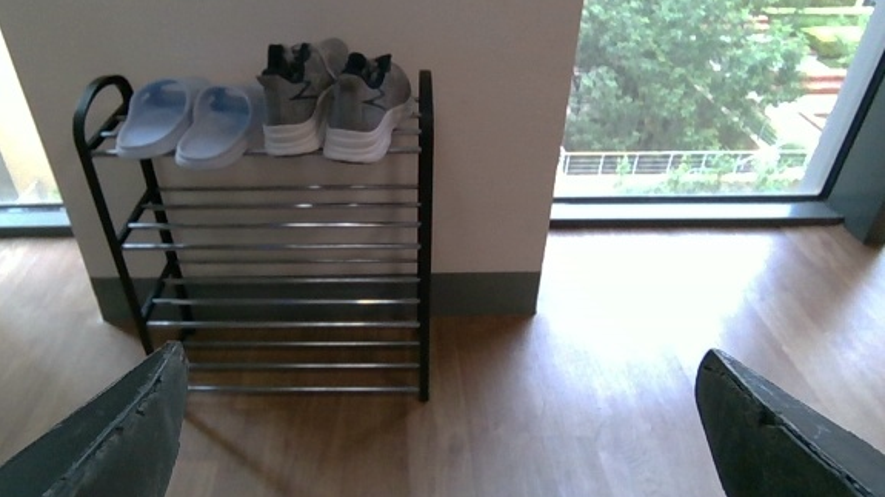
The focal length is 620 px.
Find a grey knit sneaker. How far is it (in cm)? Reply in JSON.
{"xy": [297, 74], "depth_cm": 79.8}
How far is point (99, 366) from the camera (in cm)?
115.4
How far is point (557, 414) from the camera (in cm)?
104.6
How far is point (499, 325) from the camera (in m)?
1.229
